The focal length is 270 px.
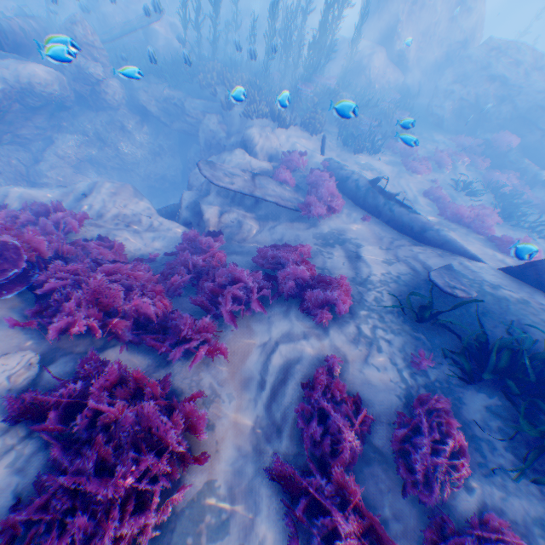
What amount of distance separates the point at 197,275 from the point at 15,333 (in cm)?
337

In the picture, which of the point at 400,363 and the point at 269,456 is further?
the point at 400,363

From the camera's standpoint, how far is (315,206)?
9.46 meters

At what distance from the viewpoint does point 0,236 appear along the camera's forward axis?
15.3 ft

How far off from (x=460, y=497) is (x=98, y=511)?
14.3 feet

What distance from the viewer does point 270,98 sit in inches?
576

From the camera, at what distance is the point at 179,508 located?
3.12m

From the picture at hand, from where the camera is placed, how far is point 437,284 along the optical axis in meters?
6.19

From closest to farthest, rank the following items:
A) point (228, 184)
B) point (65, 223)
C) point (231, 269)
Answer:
1. point (231, 269)
2. point (65, 223)
3. point (228, 184)

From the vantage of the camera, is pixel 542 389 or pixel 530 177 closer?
pixel 542 389

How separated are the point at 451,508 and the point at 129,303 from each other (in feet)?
18.5

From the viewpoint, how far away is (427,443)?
3643mm

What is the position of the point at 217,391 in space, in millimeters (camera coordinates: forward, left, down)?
(4289, 865, 1870)

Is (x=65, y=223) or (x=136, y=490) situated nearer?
(x=136, y=490)

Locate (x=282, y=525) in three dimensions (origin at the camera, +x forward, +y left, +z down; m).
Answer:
(3.26, -0.12, 3.03)

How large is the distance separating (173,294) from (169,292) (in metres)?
0.13

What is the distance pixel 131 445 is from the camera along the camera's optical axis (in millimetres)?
3191

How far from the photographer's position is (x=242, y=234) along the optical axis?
9.06 meters

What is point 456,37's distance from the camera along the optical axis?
64.4 feet

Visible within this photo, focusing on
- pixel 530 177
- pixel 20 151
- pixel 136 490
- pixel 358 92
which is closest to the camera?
pixel 136 490

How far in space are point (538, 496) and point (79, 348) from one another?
672cm

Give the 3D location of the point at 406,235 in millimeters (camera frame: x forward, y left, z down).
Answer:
(9289, -4572, -1263)

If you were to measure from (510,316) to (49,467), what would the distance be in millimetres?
8150
